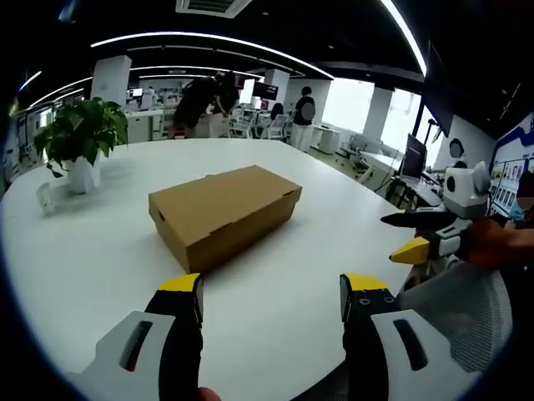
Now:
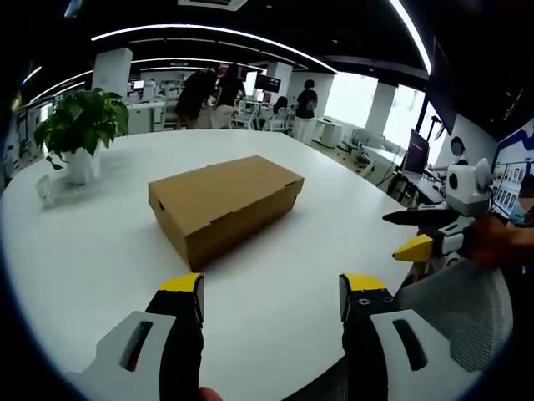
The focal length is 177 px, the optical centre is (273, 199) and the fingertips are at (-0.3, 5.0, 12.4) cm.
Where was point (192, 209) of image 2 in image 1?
[191, 220]
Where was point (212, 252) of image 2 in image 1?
[212, 262]
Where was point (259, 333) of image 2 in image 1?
[258, 339]
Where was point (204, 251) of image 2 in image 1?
[204, 261]
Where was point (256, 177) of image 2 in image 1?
[255, 187]
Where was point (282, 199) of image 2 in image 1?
[280, 209]
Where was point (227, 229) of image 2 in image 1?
[226, 240]
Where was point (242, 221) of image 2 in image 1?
[240, 232]
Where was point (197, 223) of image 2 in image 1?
[197, 234]
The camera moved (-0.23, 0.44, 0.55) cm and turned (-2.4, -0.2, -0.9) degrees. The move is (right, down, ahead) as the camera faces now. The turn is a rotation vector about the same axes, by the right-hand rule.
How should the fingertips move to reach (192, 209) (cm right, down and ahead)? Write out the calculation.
Same point in image 1: (191, 220)
Lens distortion: small
Corrected for the turn = (191, 220) rotated by (2.4, 0.2, 0.9) degrees = (192, 211)
Disparity in y = 211 − 209 = 2 px, too small to triangulate
Estimated depth ≈ 23.5 cm
Right of the camera ≈ -11.7 cm
Down from the camera ≈ 1.4 cm
Offset = (right, down, depth) − fingertips = (-11.7, 1.4, 23.5) − (-0.3, 5.0, 12.4) = (-11.4, -3.6, 11.1) cm
If I closed now, would that point be between the fingertips? no
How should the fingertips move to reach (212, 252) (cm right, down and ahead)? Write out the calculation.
Same point in image 1: (212, 262)
Lens distortion: small
Corrected for the turn = (212, 262) rotated by (2.4, 0.2, 0.9) degrees = (213, 253)
Disparity in x = 213 − 212 = 1 px, too small to triangulate
Estimated depth ≈ 25.9 cm
Right of the camera ≈ -9.7 cm
Down from the camera ≈ 8.4 cm
Offset = (right, down, depth) − fingertips = (-9.7, 8.4, 25.9) − (-0.3, 5.0, 12.4) = (-9.4, 3.4, 13.5) cm
If I closed now, would that point be between the fingertips? no
